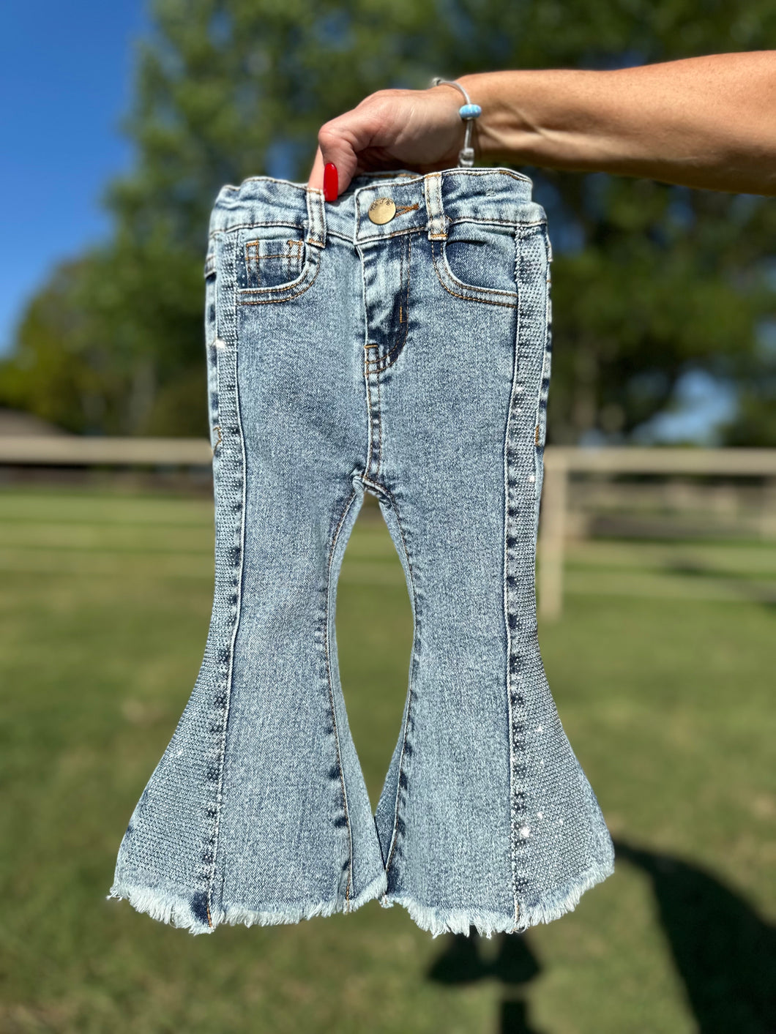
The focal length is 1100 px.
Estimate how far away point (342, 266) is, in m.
0.735
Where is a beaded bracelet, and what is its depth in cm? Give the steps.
Location: (467, 118)
Edges: (453, 79), (472, 165)
Span in pixels = sqrt((472 - 453)**2 + (165 - 79)**2) = 88 px
True span ~ 6.3 cm
Depth = focal length * true span / span in pixels = 1100 * 6.3 / 88 = 78.8 cm
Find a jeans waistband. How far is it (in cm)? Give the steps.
Location: (365, 189)
Edges: (213, 211), (539, 205)
Span in pixels = sqrt((539 - 213)**2 + (211 - 205)**2) = 326 px
True span ~ 21.5 cm
Depth = focal length * true span / span in pixels = 1100 * 21.5 / 326 = 72.5 cm
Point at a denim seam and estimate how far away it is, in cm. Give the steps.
Location: (525, 568)
Edges: (520, 227), (520, 919)
Span in pixels = 919 - 227 = 692 px
True span ~ 45.7 cm
Depth = focal length * true span / span in pixels = 1100 * 45.7 / 692 = 72.6 cm
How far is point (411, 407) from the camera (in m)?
0.723
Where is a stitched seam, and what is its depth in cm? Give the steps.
Location: (237, 626)
Edges: (211, 926), (232, 253)
Span in pixels = sqrt((232 - 211)**2 + (926 - 253)**2) = 673 px
True span ~ 43.2 cm
Depth = focal length * true span / span in pixels = 1100 * 43.2 / 673 = 70.6 cm
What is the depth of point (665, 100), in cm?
75.3
